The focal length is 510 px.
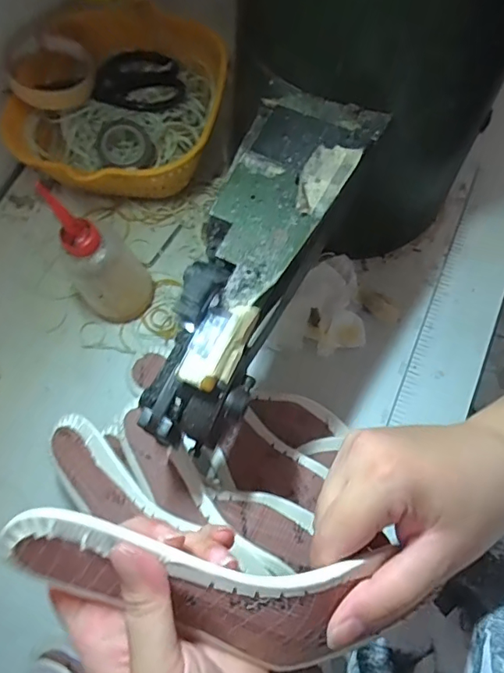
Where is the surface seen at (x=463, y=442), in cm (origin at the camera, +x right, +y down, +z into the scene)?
(11.0, 5.5, 26.2)

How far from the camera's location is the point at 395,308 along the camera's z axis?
1.624 ft

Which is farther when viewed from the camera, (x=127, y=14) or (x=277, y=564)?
(x=127, y=14)

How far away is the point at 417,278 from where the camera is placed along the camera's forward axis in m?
0.507

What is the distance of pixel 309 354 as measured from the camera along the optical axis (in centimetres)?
47.7

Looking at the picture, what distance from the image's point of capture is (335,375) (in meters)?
0.479

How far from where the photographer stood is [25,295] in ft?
1.664

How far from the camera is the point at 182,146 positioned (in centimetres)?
50.8

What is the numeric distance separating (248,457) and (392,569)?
179 mm

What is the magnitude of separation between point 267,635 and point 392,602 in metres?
0.062

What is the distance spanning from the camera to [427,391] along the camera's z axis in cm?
46.7

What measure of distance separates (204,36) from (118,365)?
0.347 meters

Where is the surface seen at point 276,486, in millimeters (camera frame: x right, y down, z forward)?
(19, 115, 389)

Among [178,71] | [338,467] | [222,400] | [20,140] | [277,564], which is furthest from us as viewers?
[178,71]

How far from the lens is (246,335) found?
0.986ft

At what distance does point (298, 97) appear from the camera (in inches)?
13.82

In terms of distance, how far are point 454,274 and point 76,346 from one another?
1.241ft

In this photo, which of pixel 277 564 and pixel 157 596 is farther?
pixel 277 564

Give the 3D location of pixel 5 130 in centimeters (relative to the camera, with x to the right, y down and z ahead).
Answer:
(-23.1, -19.3, 47.6)

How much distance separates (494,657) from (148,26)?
59.9cm

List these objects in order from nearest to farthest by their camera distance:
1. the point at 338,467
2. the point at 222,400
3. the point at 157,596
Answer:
the point at 157,596, the point at 338,467, the point at 222,400

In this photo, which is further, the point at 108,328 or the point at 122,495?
the point at 108,328

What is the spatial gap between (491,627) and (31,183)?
0.554 meters
